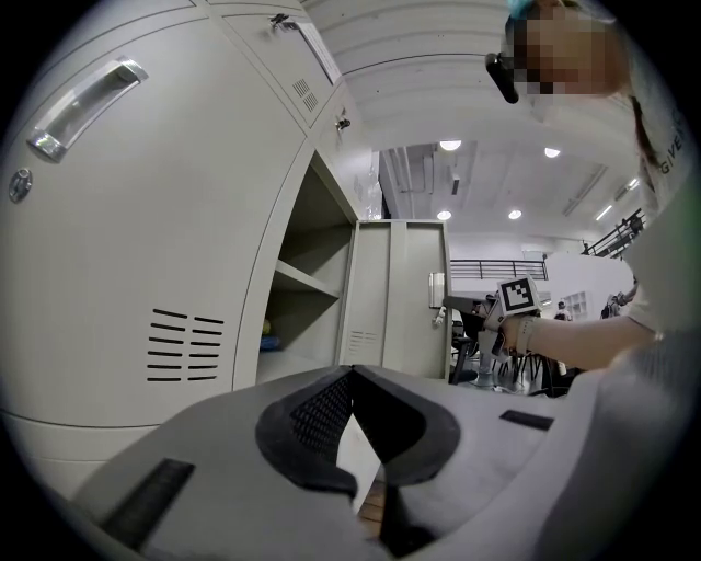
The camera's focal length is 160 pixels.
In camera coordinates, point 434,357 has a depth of 35 cm.
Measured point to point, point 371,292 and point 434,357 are 23 cm apart.
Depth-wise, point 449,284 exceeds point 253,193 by 22 cm.
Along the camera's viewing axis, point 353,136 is 44 cm out.
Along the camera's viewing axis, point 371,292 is 43 cm out.
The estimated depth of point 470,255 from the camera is 550 cm.
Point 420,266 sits 43 cm from the camera.
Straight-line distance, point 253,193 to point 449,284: 44 cm.
